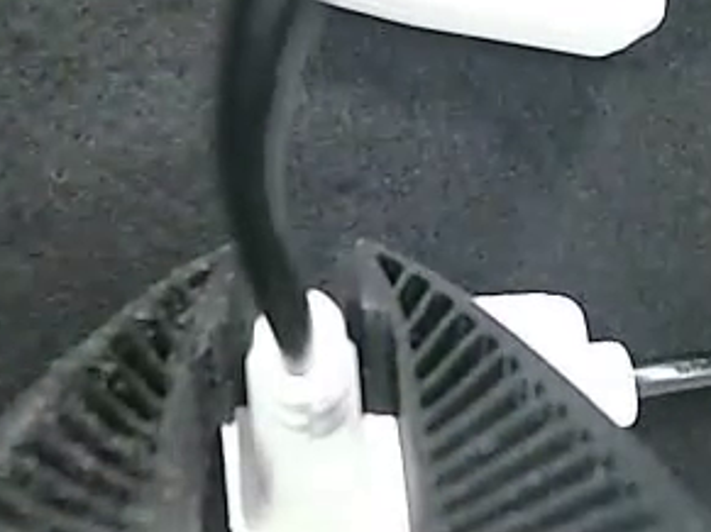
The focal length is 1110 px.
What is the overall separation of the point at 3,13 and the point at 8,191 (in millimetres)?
24

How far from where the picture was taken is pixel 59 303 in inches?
6.02

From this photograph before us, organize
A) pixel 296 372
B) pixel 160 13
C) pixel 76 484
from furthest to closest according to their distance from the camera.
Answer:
pixel 160 13 > pixel 296 372 > pixel 76 484

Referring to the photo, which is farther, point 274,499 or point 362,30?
point 362,30

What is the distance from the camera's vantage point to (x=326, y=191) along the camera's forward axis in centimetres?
15.8

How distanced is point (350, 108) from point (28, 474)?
7.8 cm

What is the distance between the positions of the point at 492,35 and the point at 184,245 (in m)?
0.053

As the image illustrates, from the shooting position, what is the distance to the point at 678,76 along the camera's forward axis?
165mm

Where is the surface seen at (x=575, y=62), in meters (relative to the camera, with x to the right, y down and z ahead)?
(0.033, -0.030, 0.162)

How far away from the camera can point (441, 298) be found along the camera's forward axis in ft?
0.397

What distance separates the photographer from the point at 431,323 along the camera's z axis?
12.0 cm

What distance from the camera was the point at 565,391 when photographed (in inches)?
4.15

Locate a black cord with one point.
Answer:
(282, 10)

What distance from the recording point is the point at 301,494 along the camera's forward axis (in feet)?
0.409

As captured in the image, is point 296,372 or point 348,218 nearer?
point 296,372

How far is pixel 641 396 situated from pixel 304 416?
6.6 centimetres

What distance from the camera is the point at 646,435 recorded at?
0.548ft

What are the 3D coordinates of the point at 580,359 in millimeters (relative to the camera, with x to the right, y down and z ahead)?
(28, 12, 142)
